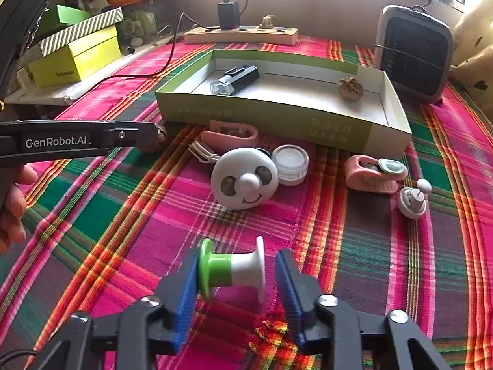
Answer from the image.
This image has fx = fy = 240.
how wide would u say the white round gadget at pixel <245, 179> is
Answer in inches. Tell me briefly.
About 1.8 inches.
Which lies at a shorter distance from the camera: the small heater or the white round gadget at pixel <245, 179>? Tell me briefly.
Should be the white round gadget.
